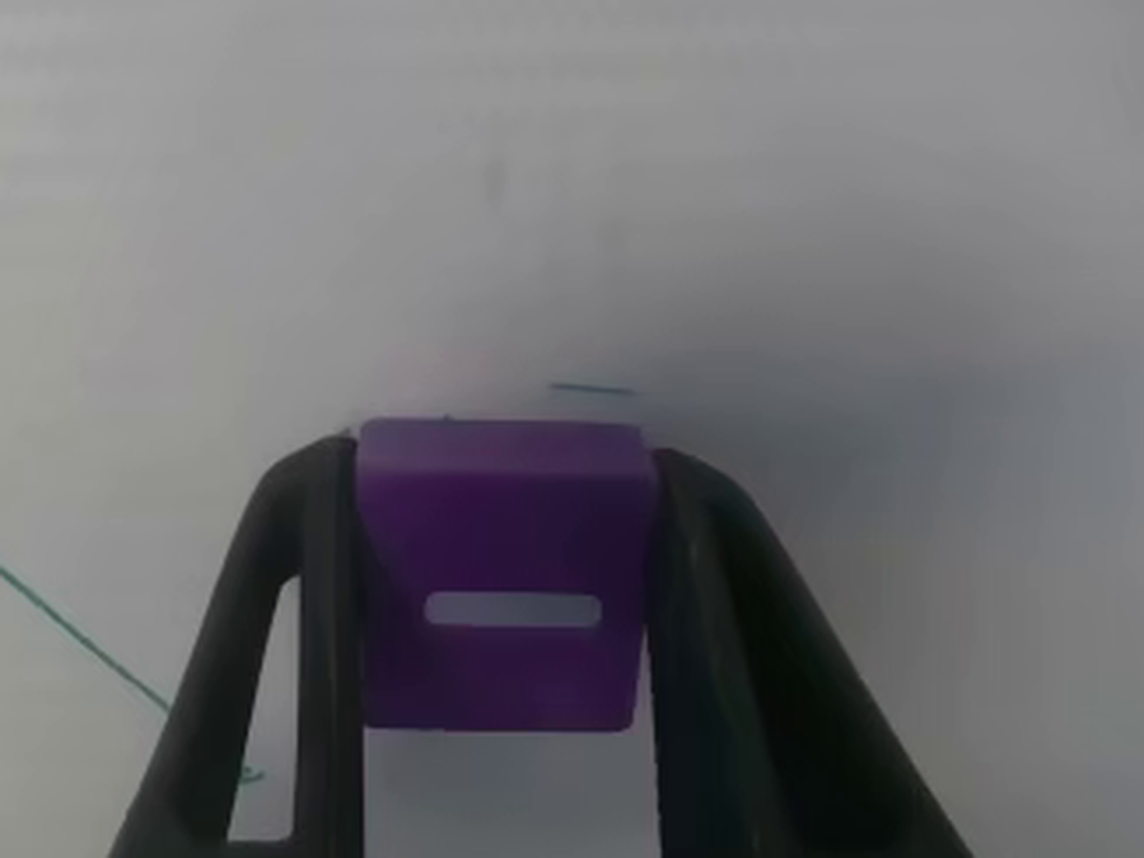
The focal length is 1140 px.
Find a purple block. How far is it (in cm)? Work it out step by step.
Pixel: (505, 506)
Edges: (507, 425), (507, 730)
Span in the image = 730 - 425 = 305 px
True span ≈ 3.3 cm
Distance from the camera = focal length * true span / span in the image = 1140 * 3.3 / 305 = 12.3 cm
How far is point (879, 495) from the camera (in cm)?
12.4
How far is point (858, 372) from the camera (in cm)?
11.8
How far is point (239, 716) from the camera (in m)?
0.098
